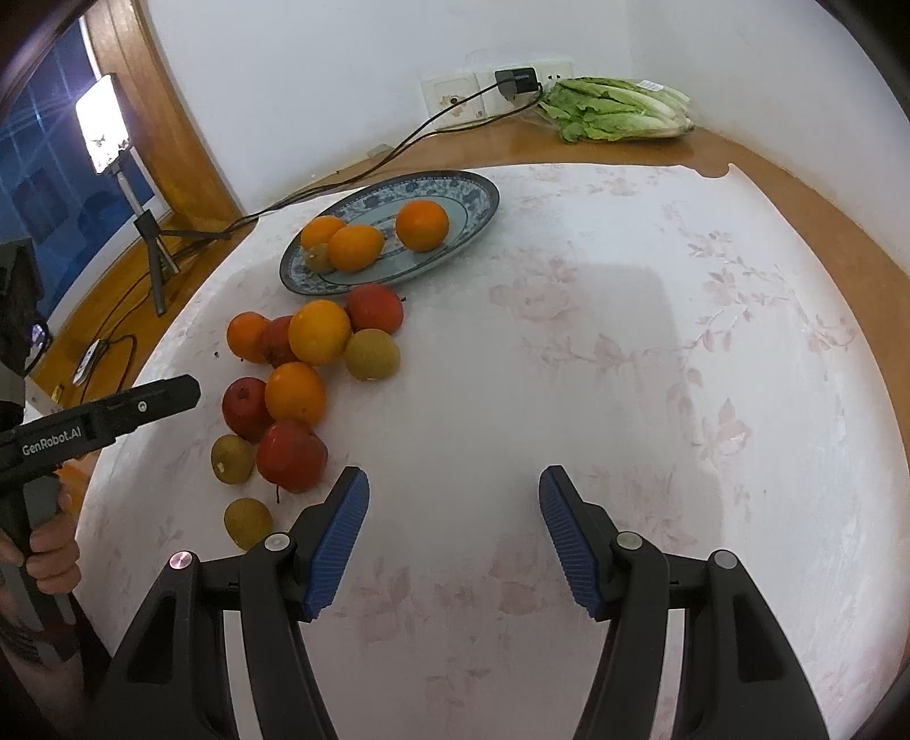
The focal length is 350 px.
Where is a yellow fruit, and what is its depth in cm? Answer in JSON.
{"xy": [371, 356], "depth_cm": 15.5}
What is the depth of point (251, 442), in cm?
15.7
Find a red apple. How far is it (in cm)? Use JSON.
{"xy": [244, 409], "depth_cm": 14.9}
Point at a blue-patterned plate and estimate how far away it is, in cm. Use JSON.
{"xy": [469, 196], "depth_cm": 25.2}
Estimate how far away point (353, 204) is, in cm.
28.9
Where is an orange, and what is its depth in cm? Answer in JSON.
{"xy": [295, 389], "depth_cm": 14.7}
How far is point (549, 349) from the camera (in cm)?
16.0
